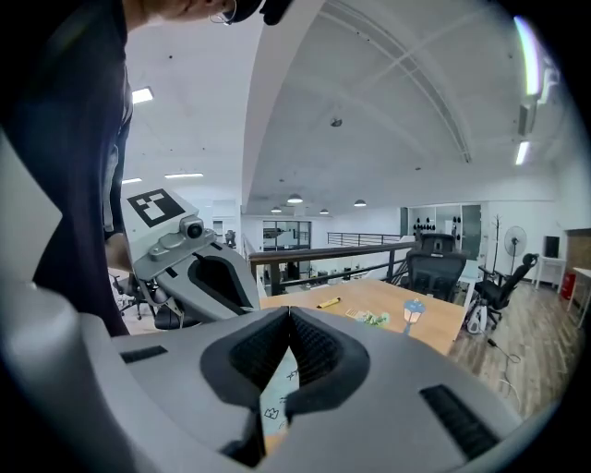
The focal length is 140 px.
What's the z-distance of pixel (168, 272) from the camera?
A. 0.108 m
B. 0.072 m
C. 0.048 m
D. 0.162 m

A.

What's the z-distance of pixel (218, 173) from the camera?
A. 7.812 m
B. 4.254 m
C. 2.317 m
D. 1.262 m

B.

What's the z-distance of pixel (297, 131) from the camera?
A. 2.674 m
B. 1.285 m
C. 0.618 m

A.

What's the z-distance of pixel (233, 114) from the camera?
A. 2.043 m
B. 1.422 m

A.

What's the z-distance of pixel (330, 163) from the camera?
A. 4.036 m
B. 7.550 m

A.

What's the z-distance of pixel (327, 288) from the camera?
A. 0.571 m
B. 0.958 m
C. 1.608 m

B.

